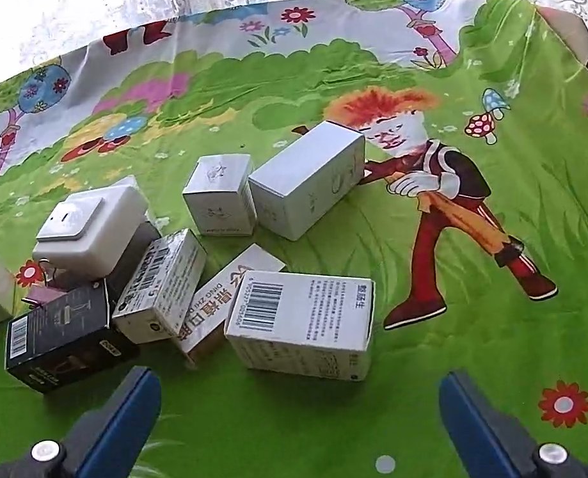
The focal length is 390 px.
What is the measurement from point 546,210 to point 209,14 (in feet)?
1.589

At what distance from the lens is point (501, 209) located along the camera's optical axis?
0.259 m

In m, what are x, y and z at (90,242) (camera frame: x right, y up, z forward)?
(-0.118, -0.001, 0.207)

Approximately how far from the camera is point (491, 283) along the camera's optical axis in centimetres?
22.2

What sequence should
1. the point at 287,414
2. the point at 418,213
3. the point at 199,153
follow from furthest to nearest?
the point at 199,153, the point at 418,213, the point at 287,414

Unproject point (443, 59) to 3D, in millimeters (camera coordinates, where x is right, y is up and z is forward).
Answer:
(167, 206, 391)

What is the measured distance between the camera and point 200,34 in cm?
46.9

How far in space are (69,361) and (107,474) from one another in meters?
0.160

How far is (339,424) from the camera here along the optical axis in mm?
183

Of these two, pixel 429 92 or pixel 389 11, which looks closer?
pixel 429 92

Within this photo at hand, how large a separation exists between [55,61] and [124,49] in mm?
128

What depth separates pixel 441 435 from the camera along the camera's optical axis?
17.0 centimetres

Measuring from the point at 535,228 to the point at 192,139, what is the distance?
1.020 ft

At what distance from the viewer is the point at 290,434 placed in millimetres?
183

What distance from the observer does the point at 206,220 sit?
0.266 meters

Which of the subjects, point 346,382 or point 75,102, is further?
point 75,102

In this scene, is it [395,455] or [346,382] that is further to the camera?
[346,382]

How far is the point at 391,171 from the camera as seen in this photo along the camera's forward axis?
0.298m

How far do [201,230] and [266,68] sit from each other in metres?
0.246

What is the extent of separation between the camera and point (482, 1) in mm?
342

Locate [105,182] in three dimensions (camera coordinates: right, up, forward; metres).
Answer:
(-0.181, 0.056, 0.347)

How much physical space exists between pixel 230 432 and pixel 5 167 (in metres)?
0.478

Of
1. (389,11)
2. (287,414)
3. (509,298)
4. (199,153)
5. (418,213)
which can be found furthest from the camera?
(389,11)
